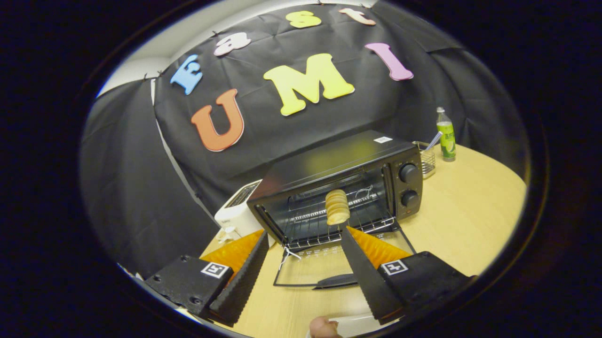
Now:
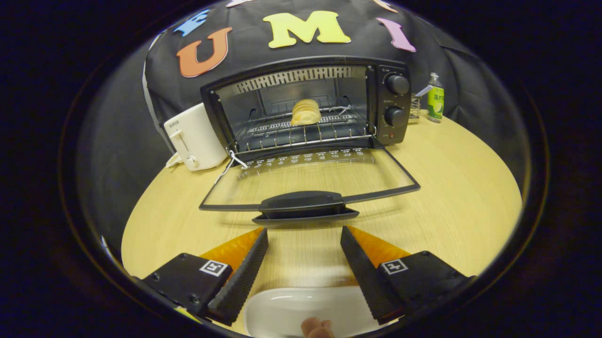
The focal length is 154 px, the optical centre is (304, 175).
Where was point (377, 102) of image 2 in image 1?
[394, 193]
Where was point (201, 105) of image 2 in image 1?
[247, 208]
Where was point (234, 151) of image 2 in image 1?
[288, 247]
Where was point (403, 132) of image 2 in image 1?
[419, 200]
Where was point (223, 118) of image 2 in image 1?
[272, 222]
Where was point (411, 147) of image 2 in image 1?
[428, 208]
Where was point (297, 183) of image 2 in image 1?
[341, 265]
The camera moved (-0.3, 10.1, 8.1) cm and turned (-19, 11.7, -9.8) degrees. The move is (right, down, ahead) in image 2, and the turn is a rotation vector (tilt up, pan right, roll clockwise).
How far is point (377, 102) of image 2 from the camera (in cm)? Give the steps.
In image 1: (394, 193)
Lens distortion: too large to triangulate
Depth ≈ 18.7 cm
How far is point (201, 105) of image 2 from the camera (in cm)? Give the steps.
In image 1: (247, 208)
Lens distortion: too large to triangulate
Depth ≈ 21.2 cm
